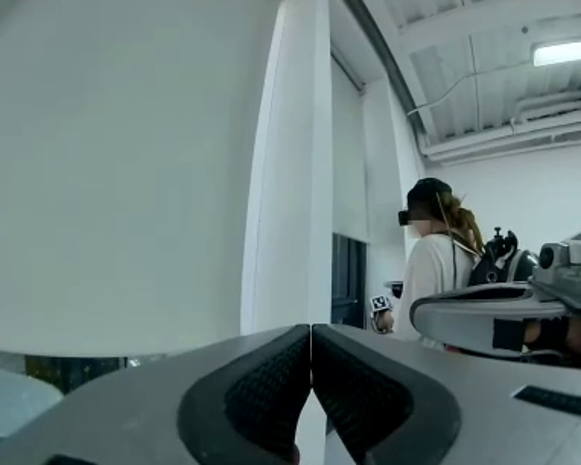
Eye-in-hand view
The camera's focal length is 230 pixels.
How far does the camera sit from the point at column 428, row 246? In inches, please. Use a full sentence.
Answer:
Judging by eye, the point at column 428, row 246 is 23.5 in from the camera.
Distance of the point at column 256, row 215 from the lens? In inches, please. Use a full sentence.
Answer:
The image puts the point at column 256, row 215 at a depth of 22.7 in.
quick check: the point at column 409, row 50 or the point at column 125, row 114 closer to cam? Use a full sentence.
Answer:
Comparing the point at column 409, row 50 and the point at column 125, row 114, the smaller distance from the camera belongs to the point at column 125, row 114.
